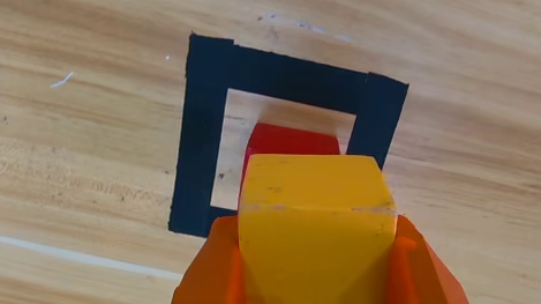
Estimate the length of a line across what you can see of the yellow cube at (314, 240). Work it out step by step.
Physical span ≈ 4.2 cm
Opposite edges: (240, 240), (392, 242)
Span in the image = √((392 − 240)² + (242 − 240)²) = 152 px
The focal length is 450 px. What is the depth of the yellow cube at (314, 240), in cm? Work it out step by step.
Depth = focal length × physical span ÷ span in the image = 450 × 4.2 ÷ 152 = 12.4 cm
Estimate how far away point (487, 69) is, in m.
0.204
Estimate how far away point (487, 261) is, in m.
0.246
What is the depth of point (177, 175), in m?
0.233
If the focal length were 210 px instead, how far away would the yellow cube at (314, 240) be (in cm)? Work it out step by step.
Depth = focal length × physical span ÷ span in the image = 210 × 4.2 ÷ 152 = 5.8 cm
